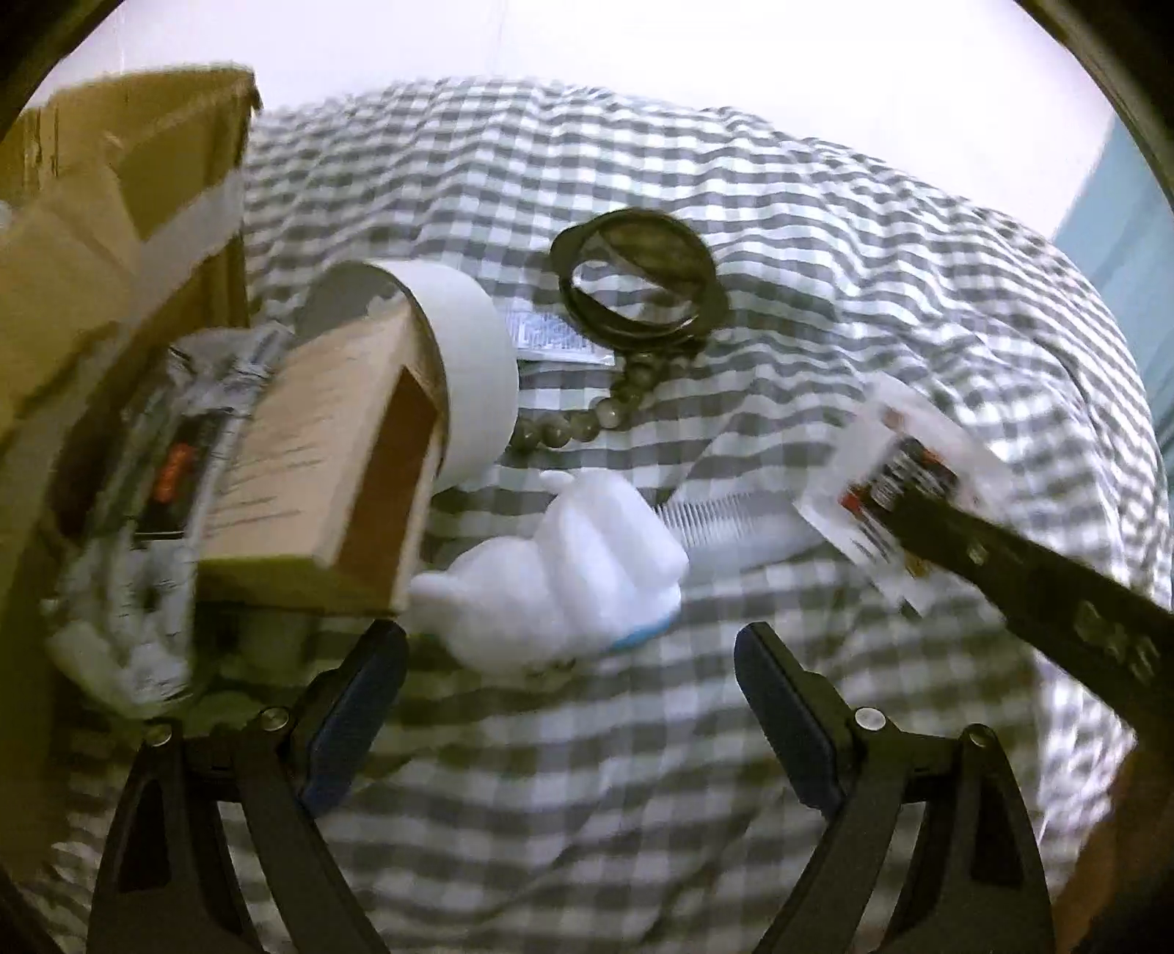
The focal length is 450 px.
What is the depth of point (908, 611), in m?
0.125
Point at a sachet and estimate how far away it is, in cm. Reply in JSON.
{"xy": [551, 335], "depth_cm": 17.9}
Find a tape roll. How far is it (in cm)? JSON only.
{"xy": [470, 353], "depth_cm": 11.7}
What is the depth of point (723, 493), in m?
0.161
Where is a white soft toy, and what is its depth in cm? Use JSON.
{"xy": [558, 580], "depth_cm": 11.0}
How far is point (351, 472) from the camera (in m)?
0.088
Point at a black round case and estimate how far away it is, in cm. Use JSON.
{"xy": [639, 279], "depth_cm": 19.1}
